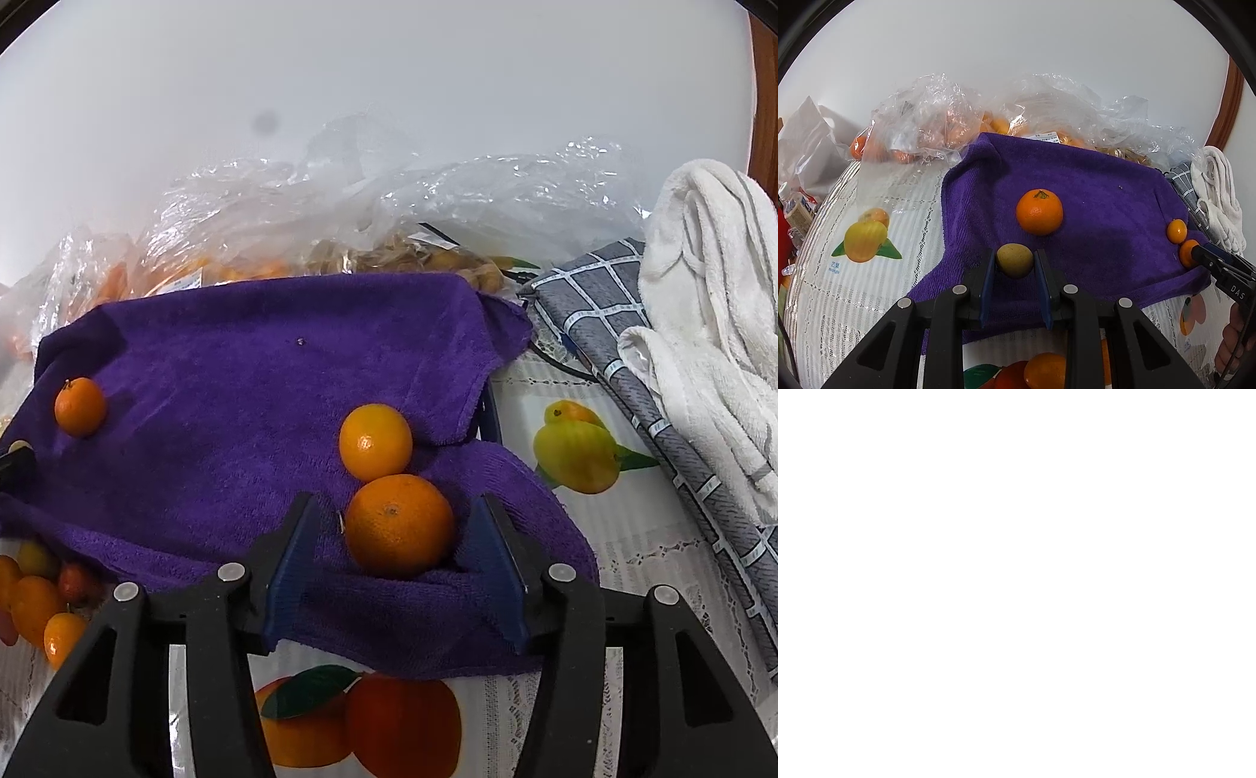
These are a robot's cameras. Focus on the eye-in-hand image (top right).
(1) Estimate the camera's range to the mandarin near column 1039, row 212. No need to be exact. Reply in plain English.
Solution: The estimated depth of the mandarin near column 1039, row 212 from the camera is 15 centimetres.
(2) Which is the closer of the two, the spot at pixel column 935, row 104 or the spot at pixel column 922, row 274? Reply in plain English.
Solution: From the camera's viewpoint, the closer of the spot at pixel column 935, row 104 and the spot at pixel column 922, row 274 is the spot at pixel column 922, row 274.
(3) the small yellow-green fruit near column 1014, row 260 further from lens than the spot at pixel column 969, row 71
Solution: no
